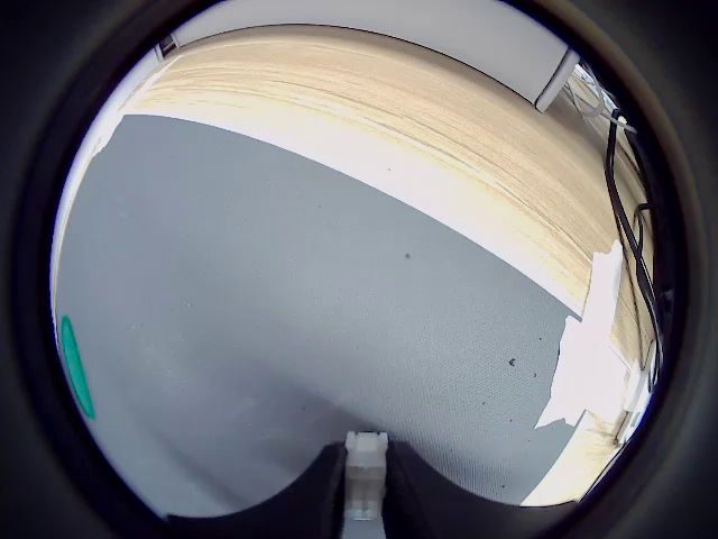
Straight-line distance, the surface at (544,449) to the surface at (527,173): 11 cm.
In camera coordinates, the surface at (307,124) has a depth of 10 cm.
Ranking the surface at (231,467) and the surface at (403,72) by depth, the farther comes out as the surface at (403,72).
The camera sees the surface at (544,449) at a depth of 8 cm.
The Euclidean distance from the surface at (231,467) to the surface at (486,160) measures 15 cm.
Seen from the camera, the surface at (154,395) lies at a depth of 8 cm.
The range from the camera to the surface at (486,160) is 10 cm.
